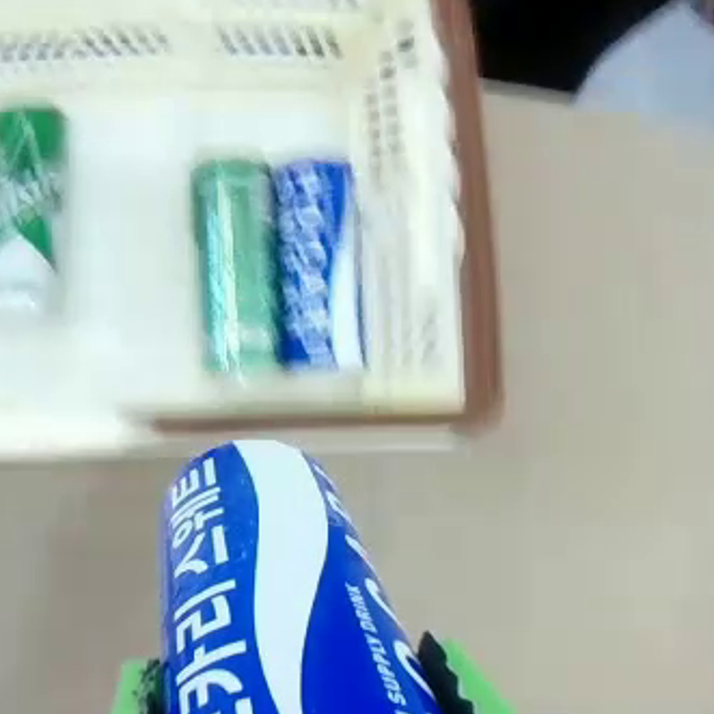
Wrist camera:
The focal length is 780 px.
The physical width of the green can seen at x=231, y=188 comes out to 0.045 meters.
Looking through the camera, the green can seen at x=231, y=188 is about 0.450 meters away.
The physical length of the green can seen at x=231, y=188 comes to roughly 0.130 meters.
